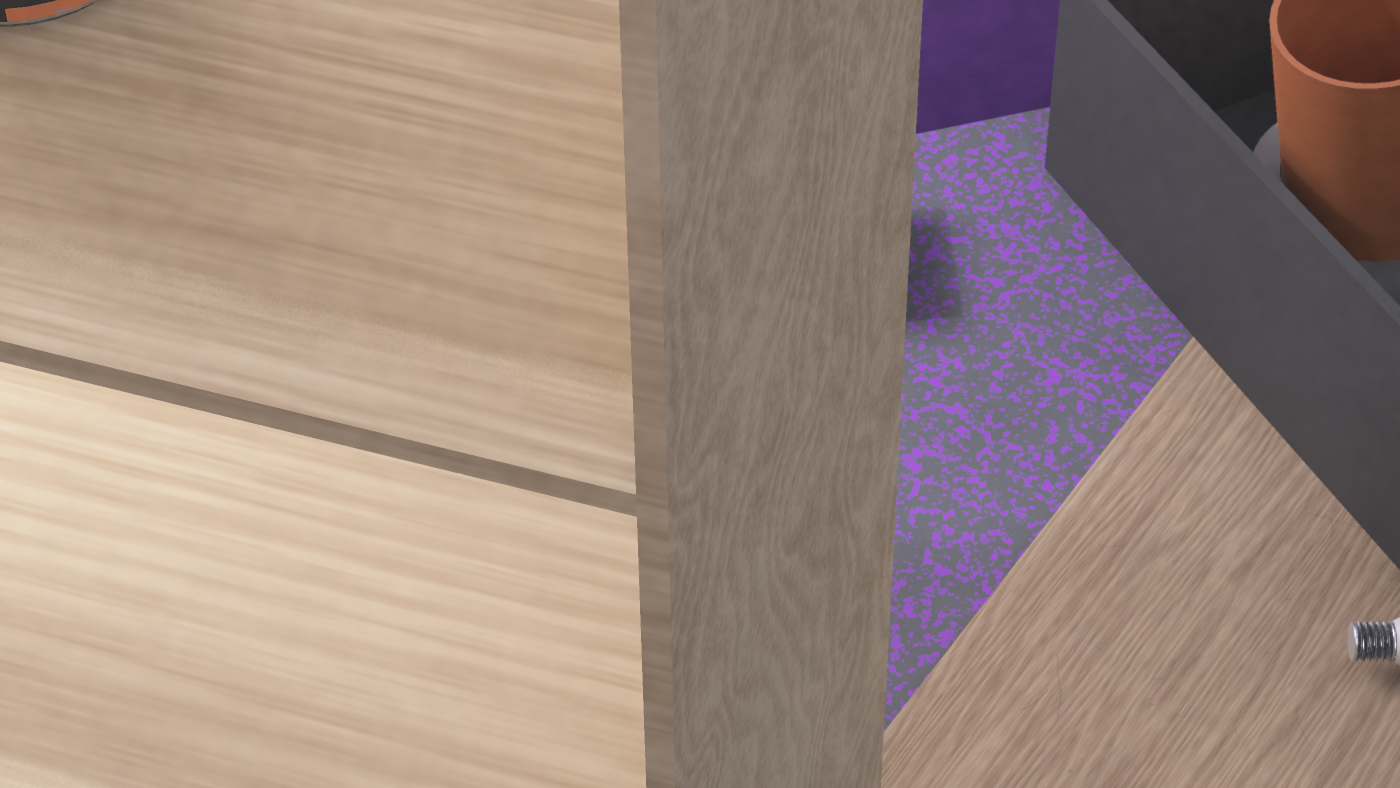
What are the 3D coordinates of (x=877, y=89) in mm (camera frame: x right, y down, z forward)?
(49, -85, 891)

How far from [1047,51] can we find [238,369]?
1050mm

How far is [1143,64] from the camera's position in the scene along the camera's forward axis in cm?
140.5

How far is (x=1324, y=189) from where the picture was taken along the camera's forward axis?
4.538ft

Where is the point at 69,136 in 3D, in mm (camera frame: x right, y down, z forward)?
(-168, -68, 851)

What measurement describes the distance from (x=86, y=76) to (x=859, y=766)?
413 mm

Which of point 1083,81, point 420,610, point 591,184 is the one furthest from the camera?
point 1083,81

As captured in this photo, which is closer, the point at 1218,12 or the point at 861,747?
the point at 861,747

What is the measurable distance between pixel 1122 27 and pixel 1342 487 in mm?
225

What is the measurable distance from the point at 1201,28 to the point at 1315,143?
159mm

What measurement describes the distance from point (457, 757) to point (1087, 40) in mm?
582

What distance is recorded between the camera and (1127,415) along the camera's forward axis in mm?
1422

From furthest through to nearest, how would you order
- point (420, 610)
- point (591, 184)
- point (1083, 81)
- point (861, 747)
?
1. point (1083, 81)
2. point (861, 747)
3. point (420, 610)
4. point (591, 184)

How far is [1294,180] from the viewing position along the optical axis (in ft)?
4.594

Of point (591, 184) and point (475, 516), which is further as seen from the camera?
point (475, 516)

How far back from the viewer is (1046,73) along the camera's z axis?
1.790 meters

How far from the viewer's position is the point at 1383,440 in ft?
4.362

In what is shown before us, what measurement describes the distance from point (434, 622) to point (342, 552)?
0.144 feet

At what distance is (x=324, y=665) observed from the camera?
1022 millimetres

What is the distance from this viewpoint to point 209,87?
0.864 meters

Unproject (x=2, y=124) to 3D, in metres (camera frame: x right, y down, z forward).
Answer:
(-0.186, -0.072, 0.855)

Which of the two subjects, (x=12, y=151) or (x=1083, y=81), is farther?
(x=1083, y=81)

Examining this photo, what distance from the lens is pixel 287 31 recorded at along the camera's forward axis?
2.888 feet
